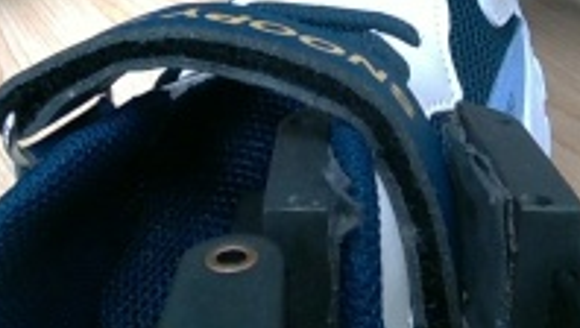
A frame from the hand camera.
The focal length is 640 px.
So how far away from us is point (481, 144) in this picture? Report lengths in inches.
Approximately 3.5 in.
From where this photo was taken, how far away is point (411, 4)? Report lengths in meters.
I'd estimate 0.148 m.
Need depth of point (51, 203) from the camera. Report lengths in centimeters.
About 9.7 cm.
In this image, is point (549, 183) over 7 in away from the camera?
no
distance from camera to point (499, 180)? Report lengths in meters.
It's roughly 0.081 m from the lens.
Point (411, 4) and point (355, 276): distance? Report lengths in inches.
Somewhere around 3.3 in.
